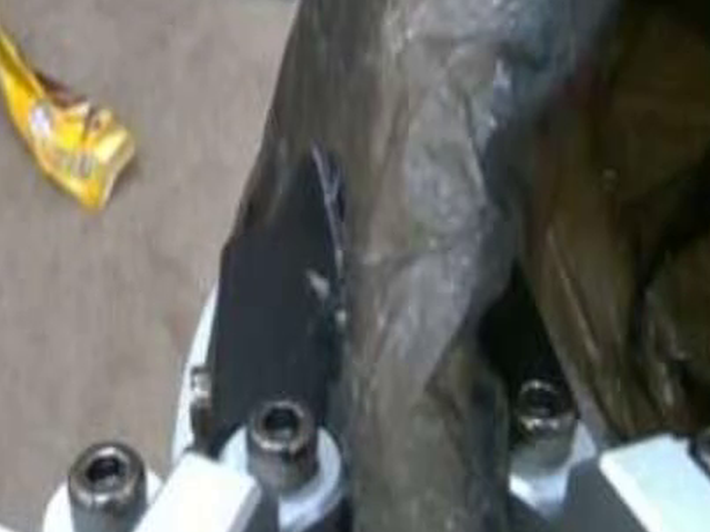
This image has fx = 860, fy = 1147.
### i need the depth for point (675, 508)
8.8 cm

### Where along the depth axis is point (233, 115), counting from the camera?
74.0 cm

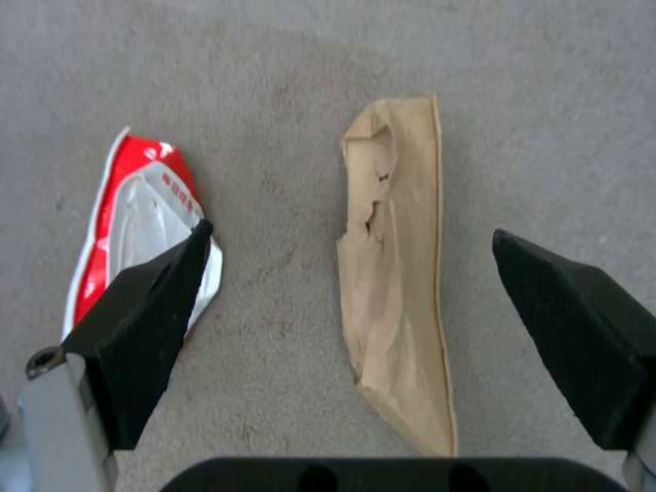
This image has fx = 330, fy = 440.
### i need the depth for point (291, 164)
27.5 cm

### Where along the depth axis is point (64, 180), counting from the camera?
26.8 cm

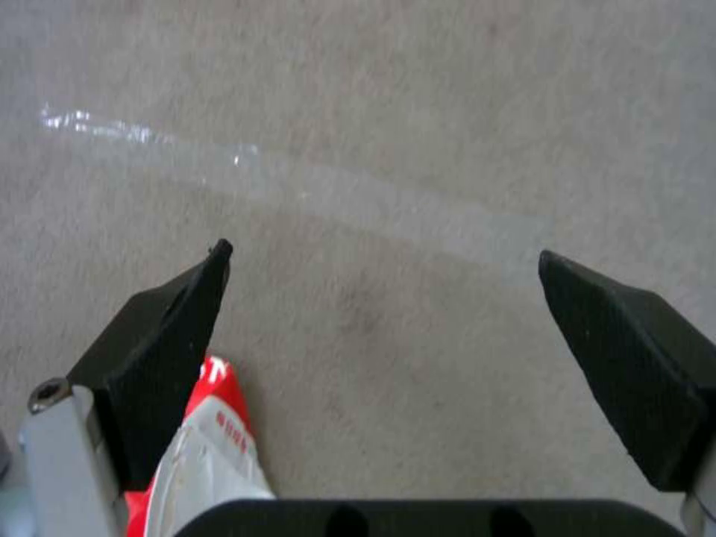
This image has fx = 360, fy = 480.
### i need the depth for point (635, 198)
33.1 cm

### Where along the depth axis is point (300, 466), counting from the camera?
24.2 cm

